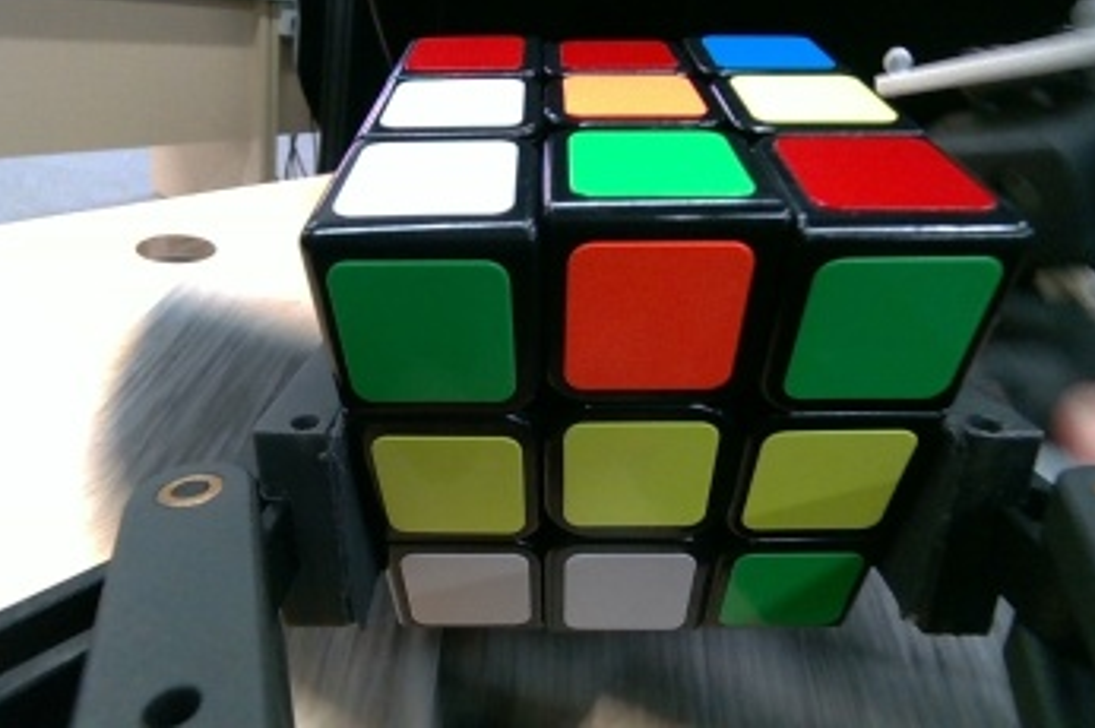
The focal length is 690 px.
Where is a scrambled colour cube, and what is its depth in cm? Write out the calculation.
Location: (656, 308)
Opposite edges: (324, 332), (985, 332)
Size in the image = 985 − 324 = 661 px
Real size ≈ 6.7 cm
Distance = focal length × real size ÷ size in the image = 690 × 6.7 ÷ 661 = 7.0 cm
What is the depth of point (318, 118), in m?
1.57
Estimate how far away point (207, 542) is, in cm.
6.4
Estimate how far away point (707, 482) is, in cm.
8.2
